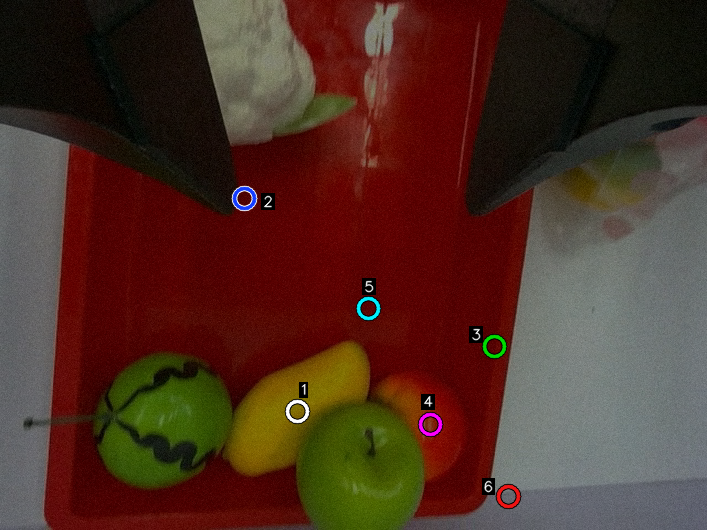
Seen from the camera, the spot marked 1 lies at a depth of 11.4 inches.
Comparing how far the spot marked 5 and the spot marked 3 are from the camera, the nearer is the spot marked 3.
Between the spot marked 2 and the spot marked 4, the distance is 8.4 inches.
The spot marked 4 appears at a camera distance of 12.0 inches.
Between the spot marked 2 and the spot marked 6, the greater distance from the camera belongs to the spot marked 6.
